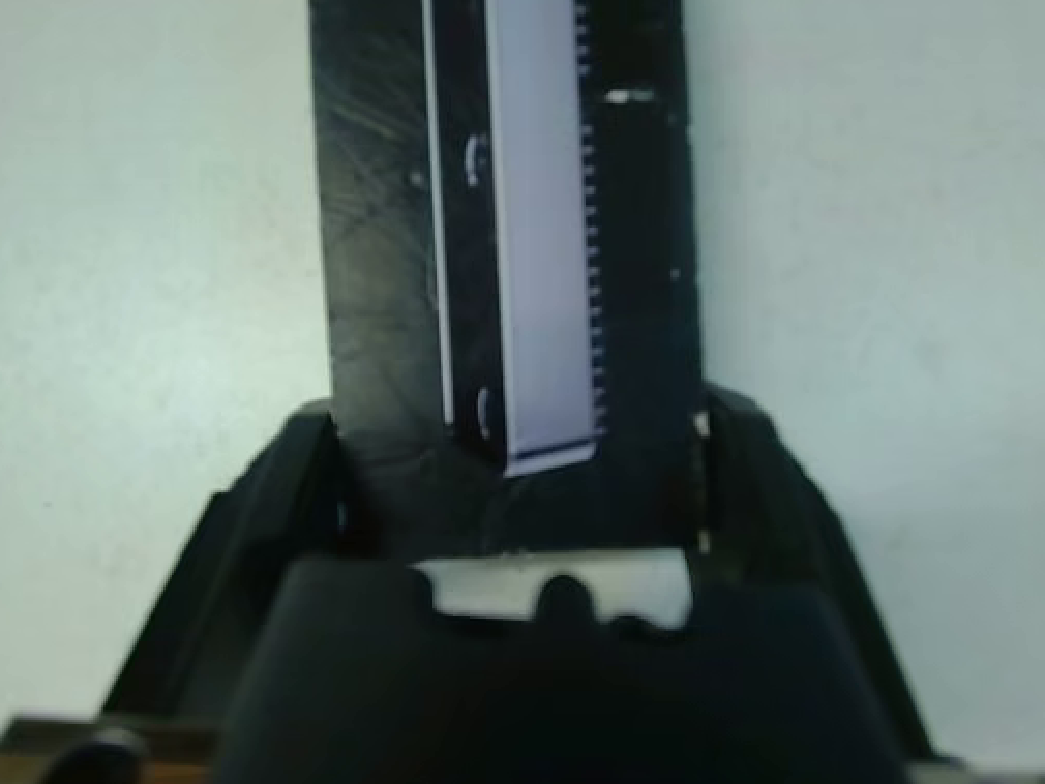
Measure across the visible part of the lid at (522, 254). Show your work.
Real size ≈ 5.8 cm
Edge pixels: (323, 266), (695, 244)
Apparent size = √((695 − 323)² + (266 − 244)²) = 373 px
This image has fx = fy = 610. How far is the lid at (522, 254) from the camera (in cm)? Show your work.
Distance from the camera = focal length × real size / apparent size = 610 × 5.8 / 373 = 9.5 cm
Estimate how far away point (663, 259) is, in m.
0.095
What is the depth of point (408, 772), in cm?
4.3
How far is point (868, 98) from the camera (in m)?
0.113
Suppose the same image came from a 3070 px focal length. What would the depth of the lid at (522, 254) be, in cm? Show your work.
Distance from the camera = focal length × real size / apparent size = 3070 × 5.8 / 373 = 47.7 cm
